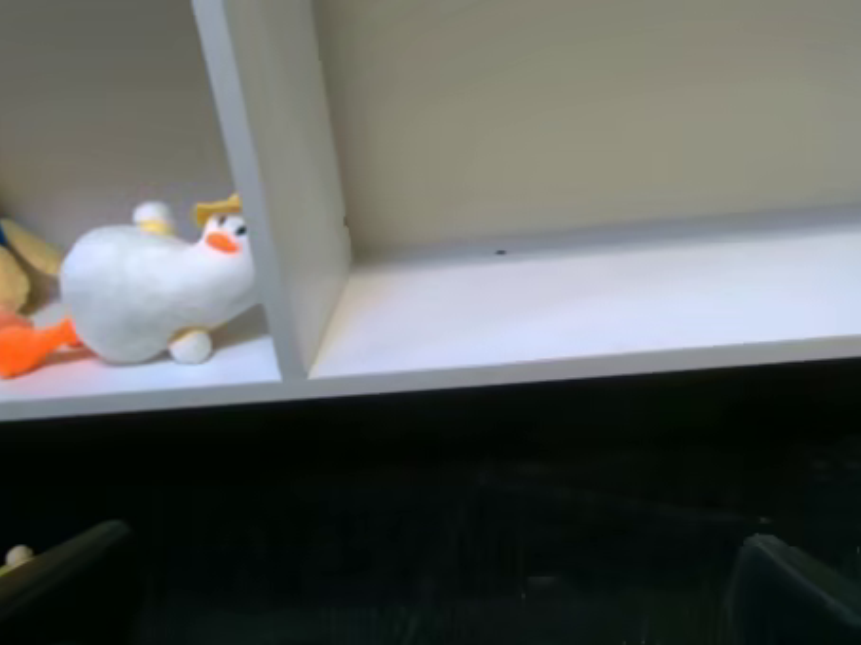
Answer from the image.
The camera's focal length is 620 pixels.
Operator: Is it a move to the right to line the TCP up with the white divider seen at (274, 181)?
Robot: nope
Operator: Where along the depth axis is the white divider seen at (274, 181), counting from the camera (inches)? Number only.
Robot: 11.7
